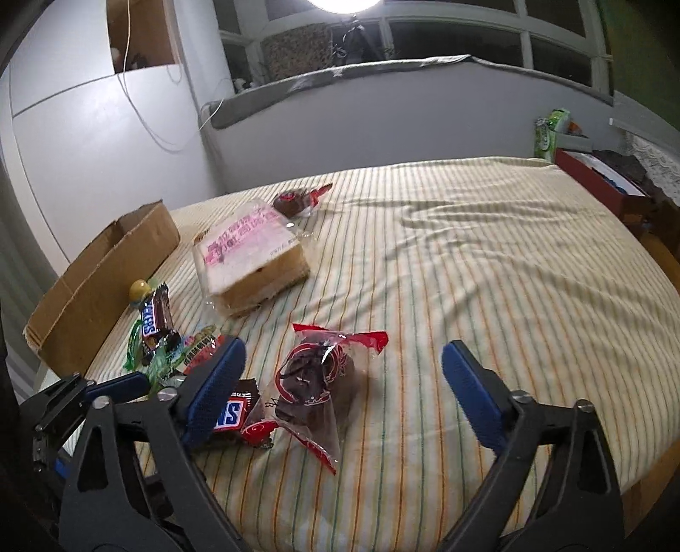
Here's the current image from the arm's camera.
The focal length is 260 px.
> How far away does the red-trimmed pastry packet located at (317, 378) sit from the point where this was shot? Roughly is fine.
Approximately 4 inches.
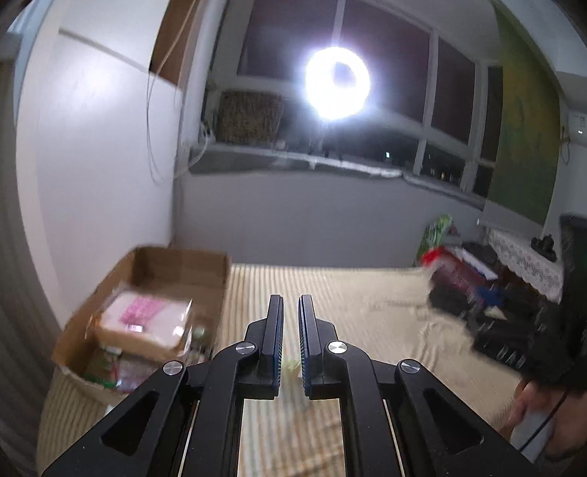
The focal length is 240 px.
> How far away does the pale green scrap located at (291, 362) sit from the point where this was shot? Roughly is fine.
Approximately 10 inches.
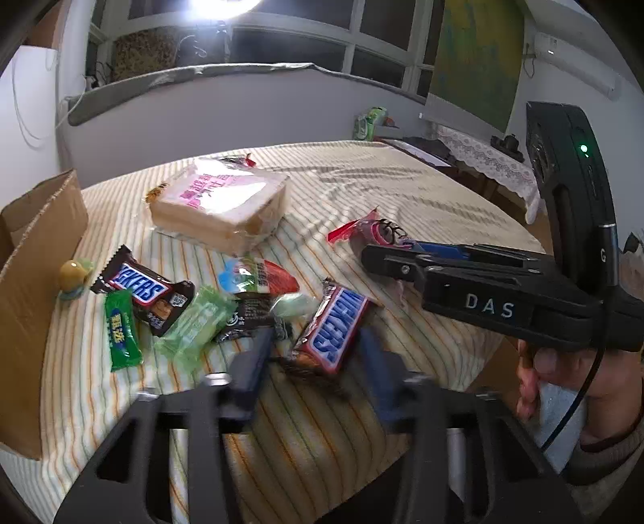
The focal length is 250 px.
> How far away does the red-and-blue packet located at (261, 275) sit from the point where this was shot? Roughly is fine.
Approximately 5 inches.
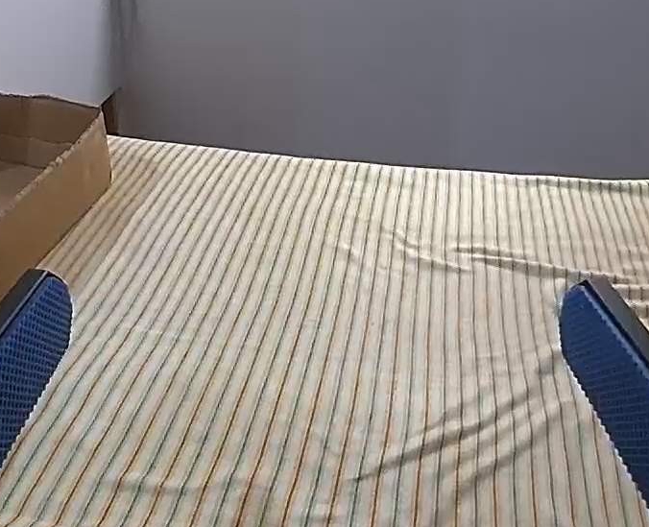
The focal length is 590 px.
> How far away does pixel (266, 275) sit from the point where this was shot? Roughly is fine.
Approximately 15 inches.
